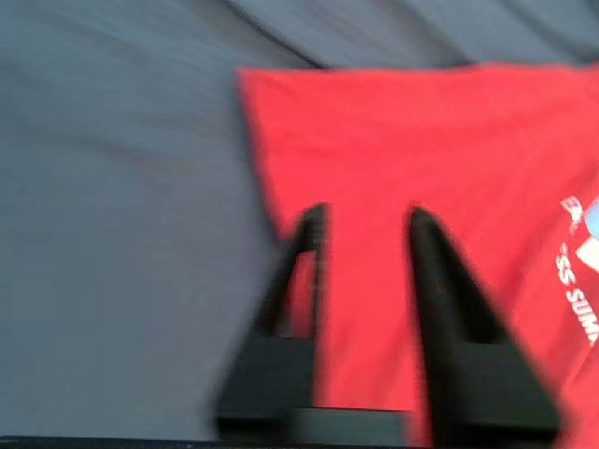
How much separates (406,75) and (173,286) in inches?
7.29

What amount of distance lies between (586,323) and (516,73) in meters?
0.18

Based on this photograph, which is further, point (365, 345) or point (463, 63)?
point (463, 63)

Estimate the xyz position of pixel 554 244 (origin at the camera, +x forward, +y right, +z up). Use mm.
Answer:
(270, 179, -14)

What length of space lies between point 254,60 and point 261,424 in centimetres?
21.1

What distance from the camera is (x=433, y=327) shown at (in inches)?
3.29

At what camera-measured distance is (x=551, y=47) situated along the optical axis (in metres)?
0.32

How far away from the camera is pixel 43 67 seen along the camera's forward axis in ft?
0.65

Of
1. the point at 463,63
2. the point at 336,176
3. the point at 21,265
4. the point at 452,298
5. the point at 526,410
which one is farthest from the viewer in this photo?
the point at 463,63

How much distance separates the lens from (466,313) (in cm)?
8.9

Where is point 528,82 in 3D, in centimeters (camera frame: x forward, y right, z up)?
(28.6, 16.8, 10.5)

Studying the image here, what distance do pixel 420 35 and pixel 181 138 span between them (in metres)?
0.18

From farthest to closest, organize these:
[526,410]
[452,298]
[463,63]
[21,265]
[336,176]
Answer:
[463,63], [336,176], [21,265], [452,298], [526,410]

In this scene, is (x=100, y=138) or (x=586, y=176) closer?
(x=100, y=138)

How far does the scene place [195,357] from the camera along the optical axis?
19.3 centimetres

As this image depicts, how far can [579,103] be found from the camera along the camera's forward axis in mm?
301

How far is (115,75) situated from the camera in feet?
0.68

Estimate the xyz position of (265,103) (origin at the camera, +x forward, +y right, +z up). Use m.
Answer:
(0.218, -0.017, 0.064)

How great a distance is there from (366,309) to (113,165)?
14.4 centimetres

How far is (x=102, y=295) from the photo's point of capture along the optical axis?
186 mm

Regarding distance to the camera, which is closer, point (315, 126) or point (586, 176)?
point (315, 126)

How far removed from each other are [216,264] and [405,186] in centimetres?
11.7

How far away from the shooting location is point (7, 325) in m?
0.17
